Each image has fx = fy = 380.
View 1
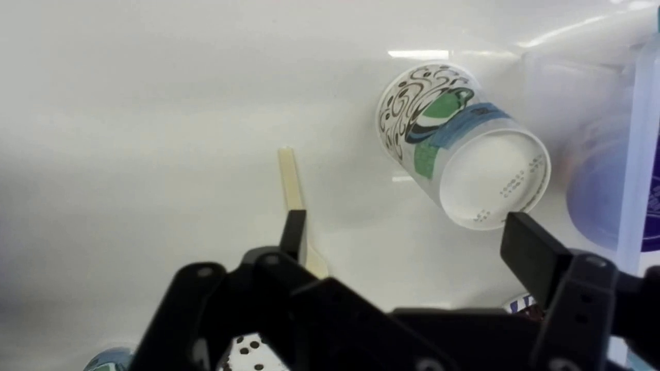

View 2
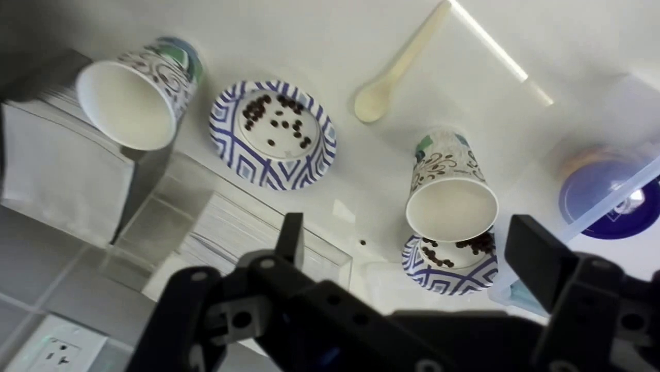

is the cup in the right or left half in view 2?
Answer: left
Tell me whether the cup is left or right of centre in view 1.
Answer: right
